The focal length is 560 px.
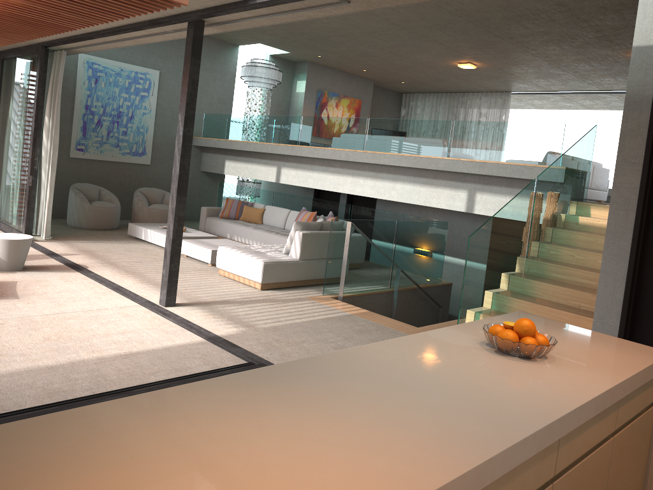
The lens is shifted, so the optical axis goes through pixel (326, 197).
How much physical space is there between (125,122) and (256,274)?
6.41 meters

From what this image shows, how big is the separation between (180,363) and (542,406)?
10.3 ft

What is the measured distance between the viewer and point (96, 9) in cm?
496

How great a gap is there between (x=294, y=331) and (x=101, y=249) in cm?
436

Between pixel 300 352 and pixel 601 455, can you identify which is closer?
pixel 601 455

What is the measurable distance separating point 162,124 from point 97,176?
1838 mm

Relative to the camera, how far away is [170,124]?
12627 millimetres

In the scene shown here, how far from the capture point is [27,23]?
19.6 ft

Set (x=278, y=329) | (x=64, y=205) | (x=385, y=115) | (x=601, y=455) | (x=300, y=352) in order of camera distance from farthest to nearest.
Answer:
1. (x=385, y=115)
2. (x=64, y=205)
3. (x=278, y=329)
4. (x=300, y=352)
5. (x=601, y=455)

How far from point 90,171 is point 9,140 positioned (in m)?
2.38

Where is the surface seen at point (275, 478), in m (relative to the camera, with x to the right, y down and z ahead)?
(-0.12, 0.64, 1.28)

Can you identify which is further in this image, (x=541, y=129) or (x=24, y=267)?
(x=541, y=129)

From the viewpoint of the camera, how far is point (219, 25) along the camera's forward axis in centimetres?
587

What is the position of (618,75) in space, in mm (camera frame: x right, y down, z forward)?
(6268, -2616, 12081)

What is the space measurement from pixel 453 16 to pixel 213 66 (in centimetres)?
622

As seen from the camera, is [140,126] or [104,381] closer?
[104,381]

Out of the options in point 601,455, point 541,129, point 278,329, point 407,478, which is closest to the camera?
point 407,478

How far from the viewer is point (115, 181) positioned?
1189 centimetres

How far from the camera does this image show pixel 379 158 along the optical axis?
914 cm

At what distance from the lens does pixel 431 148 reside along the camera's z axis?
8.70 meters

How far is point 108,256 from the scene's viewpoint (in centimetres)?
800

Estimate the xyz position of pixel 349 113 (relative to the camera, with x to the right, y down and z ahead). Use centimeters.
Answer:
(66, -237, 1592)

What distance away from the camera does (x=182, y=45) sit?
12604 millimetres
